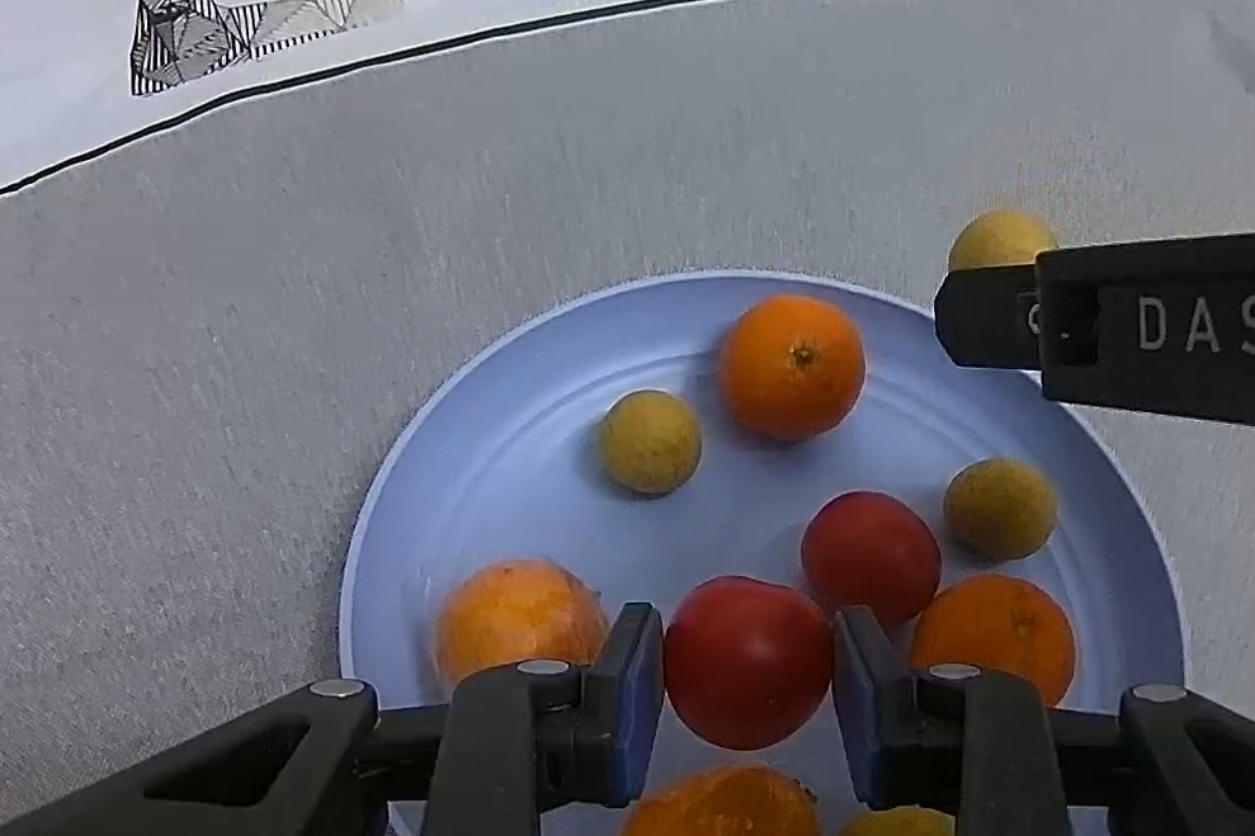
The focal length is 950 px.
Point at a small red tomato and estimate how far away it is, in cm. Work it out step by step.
Position in the image: (866, 549)
Edge pixels: (805, 532), (939, 583)
Apparent size = sqrt((939 - 805)^2 + (583 - 532)^2) = 143 px
True size: about 3.5 cm
Depth = focal length * true size / apparent size = 950 * 3.5 / 143 = 23.3 cm
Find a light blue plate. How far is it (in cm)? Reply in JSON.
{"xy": [492, 475], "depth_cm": 23.6}
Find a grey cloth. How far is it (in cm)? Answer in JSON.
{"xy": [76, 435], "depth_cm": 22.4}
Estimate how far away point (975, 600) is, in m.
0.21
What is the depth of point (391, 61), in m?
0.34
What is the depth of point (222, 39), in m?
0.34
